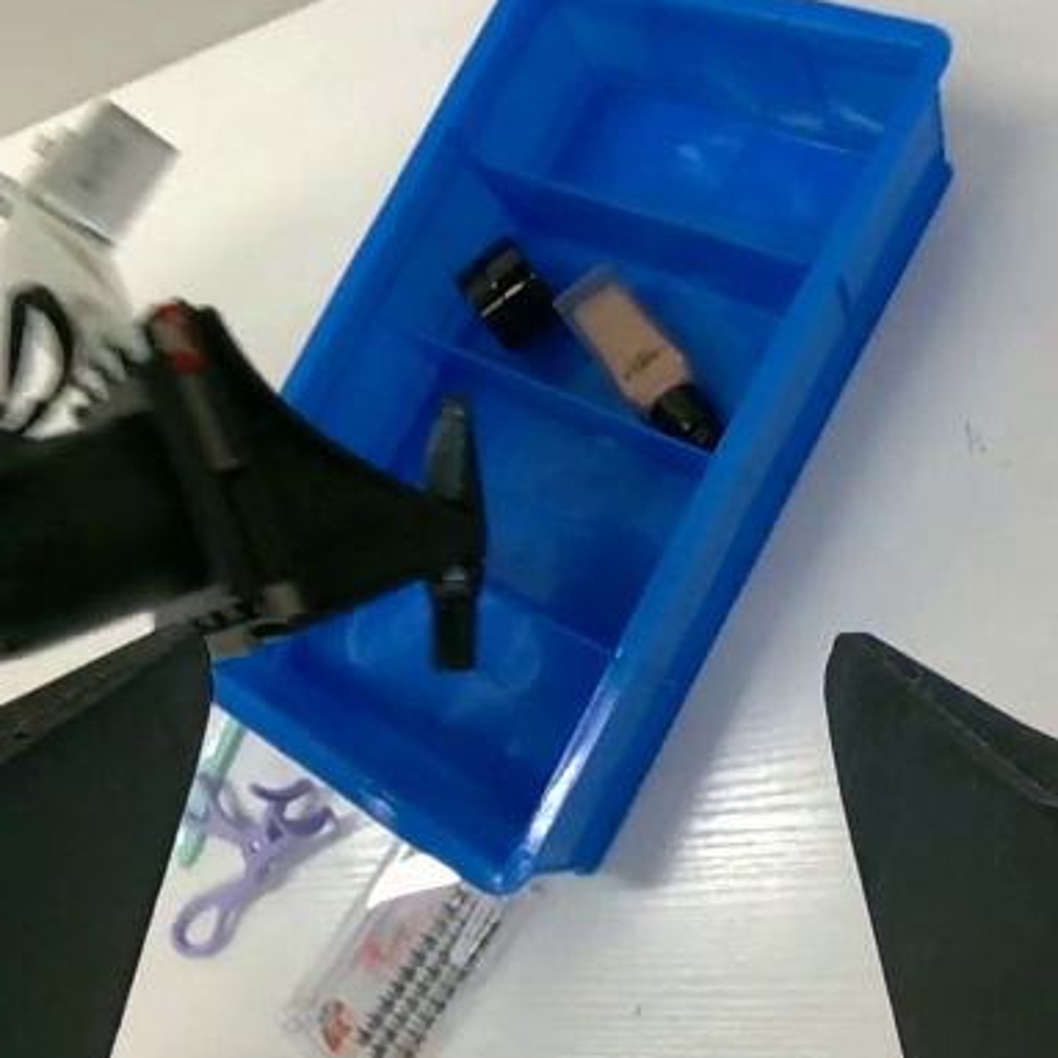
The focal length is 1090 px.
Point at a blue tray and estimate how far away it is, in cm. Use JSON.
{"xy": [730, 145], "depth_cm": 50.2}
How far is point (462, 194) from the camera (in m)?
0.487
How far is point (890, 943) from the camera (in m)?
0.120
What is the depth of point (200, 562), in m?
0.299
